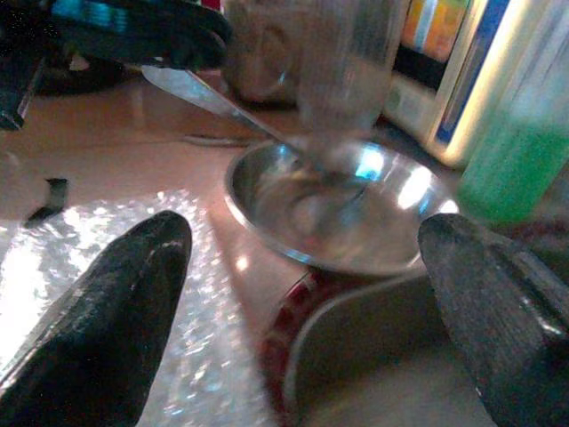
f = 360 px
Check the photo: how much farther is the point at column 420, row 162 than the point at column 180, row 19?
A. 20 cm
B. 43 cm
A
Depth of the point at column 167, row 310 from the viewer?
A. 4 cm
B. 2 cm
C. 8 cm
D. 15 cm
C
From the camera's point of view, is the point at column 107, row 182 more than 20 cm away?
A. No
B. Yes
B
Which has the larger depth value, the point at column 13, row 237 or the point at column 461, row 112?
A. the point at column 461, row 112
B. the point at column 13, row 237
A
